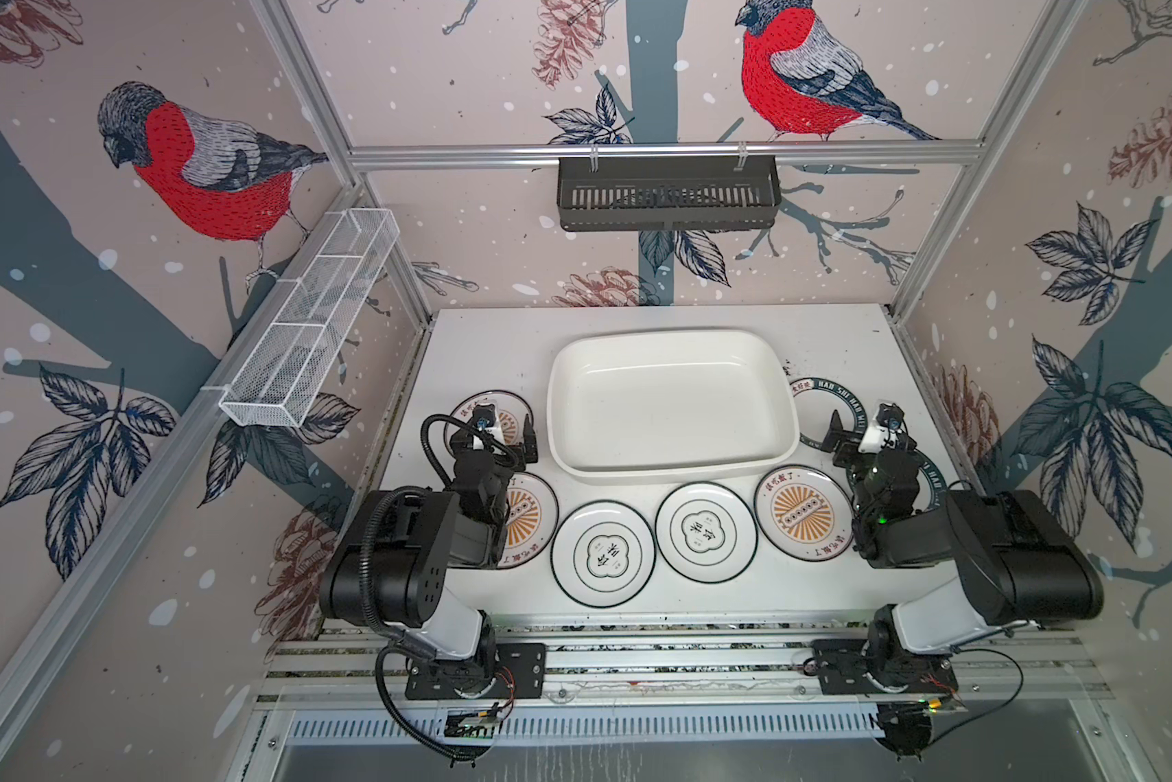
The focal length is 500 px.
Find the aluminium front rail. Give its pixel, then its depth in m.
(753, 661), 0.763 m
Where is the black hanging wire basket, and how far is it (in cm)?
(594, 193), 95.4 cm
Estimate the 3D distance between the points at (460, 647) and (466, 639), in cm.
1.9
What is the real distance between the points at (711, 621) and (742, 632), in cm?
5.0
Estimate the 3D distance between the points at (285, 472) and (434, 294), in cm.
54.8
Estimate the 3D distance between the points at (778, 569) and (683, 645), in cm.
20.3
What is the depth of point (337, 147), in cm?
91.5
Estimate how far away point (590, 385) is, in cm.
108.6
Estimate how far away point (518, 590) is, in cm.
82.9
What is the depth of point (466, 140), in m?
0.943
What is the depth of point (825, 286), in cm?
122.6
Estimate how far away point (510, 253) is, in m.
1.154
